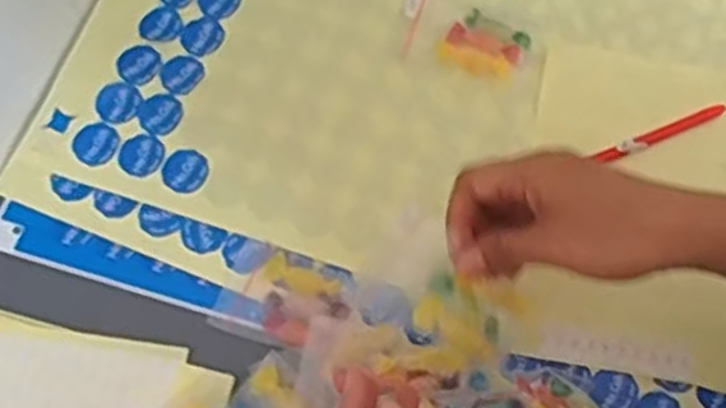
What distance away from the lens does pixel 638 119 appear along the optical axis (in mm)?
529

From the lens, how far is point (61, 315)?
0.54 meters

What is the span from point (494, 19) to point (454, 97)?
60 millimetres

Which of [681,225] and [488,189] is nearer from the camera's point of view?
[681,225]

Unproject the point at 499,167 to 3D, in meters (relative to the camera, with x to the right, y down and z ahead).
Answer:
(0.068, -0.018, 0.421)

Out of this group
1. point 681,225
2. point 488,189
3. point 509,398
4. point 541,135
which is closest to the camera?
point 681,225

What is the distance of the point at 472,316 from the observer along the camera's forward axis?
43.4cm

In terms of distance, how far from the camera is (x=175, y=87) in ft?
1.90

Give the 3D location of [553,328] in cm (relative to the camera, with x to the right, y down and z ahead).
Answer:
(11.3, 7.4, 50.2)

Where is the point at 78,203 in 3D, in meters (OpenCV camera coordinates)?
(-0.170, 0.000, 0.562)

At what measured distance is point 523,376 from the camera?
1.584 feet

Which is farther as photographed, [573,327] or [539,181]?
[573,327]

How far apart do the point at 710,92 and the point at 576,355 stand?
0.624 ft

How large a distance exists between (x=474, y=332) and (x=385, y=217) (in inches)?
4.78

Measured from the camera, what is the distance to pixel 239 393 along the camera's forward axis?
0.51 meters

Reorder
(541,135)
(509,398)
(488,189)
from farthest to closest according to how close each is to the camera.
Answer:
(541,135), (509,398), (488,189)

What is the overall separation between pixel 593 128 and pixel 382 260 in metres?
0.16

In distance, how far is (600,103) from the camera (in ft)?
1.75

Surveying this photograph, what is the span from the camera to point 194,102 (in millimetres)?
571

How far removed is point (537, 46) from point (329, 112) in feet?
0.46

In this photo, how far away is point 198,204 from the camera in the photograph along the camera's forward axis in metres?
0.55

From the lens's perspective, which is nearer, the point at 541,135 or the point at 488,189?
the point at 488,189

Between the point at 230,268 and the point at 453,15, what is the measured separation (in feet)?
0.71
